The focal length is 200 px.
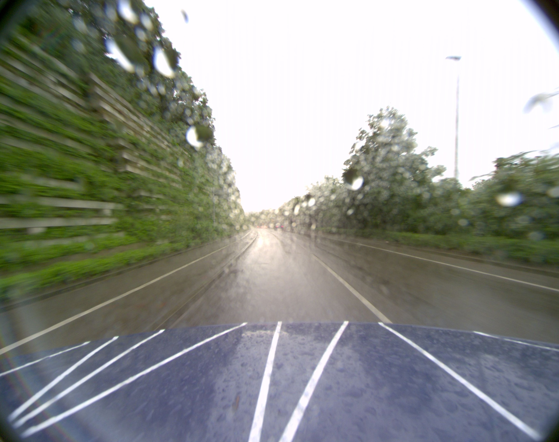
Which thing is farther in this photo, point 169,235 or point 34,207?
point 169,235

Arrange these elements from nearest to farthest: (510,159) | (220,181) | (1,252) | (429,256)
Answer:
(1,252) → (429,256) → (510,159) → (220,181)

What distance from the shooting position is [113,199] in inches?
313

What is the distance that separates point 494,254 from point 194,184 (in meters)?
18.6

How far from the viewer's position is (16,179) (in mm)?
5051

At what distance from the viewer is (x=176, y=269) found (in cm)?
673

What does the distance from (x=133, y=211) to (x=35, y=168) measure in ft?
11.7

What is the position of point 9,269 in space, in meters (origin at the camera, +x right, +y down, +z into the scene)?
(-5.66, 0.97, 4.09)

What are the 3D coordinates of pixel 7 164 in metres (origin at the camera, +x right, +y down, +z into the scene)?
(-6.69, -1.42, 4.82)

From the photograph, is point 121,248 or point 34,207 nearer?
point 34,207

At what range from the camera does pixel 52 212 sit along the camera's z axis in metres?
5.87

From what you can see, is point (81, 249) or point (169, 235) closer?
point (81, 249)

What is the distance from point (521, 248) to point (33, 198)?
13669 millimetres

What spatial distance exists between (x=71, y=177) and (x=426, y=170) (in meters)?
17.0

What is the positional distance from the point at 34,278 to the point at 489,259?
12.3 meters

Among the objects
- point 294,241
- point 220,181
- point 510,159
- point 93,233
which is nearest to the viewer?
point 93,233

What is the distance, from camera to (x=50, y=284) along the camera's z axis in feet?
13.8

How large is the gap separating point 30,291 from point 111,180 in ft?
20.1

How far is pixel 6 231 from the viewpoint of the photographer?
4712mm

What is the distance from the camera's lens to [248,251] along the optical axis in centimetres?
1141

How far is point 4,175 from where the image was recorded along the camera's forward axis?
15.5 ft

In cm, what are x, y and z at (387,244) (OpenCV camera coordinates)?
(595, 117, 1095)

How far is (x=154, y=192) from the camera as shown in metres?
9.31
